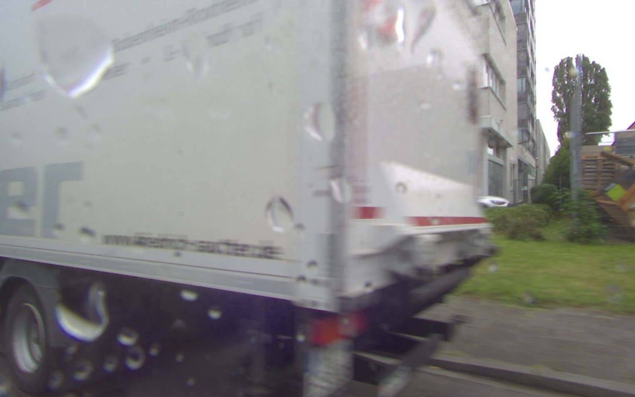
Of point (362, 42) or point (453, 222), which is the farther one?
point (453, 222)

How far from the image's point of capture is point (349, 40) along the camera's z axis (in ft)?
5.01

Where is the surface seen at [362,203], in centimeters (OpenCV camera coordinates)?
(20, 2, 176)

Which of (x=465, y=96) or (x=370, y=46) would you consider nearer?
(x=370, y=46)

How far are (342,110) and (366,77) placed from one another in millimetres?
367

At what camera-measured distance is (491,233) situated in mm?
3068

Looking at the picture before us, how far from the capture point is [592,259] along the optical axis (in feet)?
24.7

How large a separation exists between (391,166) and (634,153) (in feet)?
63.1

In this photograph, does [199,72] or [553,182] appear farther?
[553,182]

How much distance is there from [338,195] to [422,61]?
1.22 metres

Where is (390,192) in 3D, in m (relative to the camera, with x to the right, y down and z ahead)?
(0.34, -0.03, 1.88)

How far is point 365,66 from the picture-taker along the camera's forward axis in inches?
69.6

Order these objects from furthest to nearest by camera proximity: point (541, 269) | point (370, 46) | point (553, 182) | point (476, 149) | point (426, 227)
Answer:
point (553, 182) → point (541, 269) → point (476, 149) → point (426, 227) → point (370, 46)

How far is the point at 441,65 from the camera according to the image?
8.68ft

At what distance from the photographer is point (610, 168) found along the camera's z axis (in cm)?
1552

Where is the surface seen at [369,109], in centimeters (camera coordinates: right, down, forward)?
(22, -36, 170)

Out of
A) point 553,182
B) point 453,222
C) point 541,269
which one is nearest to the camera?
point 453,222

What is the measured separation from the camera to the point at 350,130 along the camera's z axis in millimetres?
1637

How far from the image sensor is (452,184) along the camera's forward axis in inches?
111

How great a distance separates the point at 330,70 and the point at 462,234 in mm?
1521

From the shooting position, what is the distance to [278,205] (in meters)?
1.69

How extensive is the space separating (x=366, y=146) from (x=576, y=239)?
31.4 ft

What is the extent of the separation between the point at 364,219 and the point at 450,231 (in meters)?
0.80
